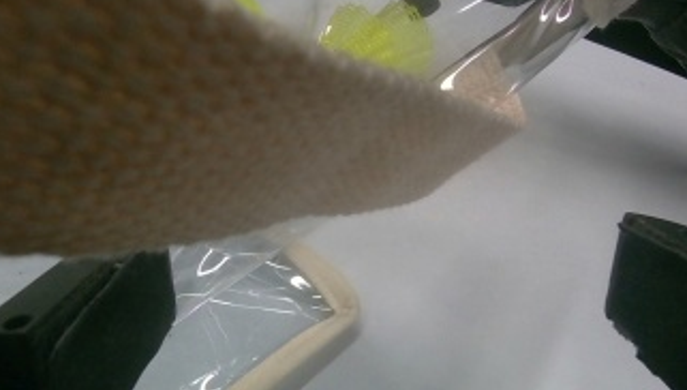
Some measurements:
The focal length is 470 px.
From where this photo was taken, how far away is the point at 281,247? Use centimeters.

The camera is 18.6 cm from the point at 281,247.

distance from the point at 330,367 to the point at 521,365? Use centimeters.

Straight line: 7.6 cm.

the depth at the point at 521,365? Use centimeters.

Somewhere near 18.0 cm.

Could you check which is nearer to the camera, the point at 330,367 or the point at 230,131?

Going with the point at 230,131.

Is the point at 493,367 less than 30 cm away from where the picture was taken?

Yes.

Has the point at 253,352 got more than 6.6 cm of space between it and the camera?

Yes.

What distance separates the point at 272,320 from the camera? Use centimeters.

Roughly 16.5 cm.

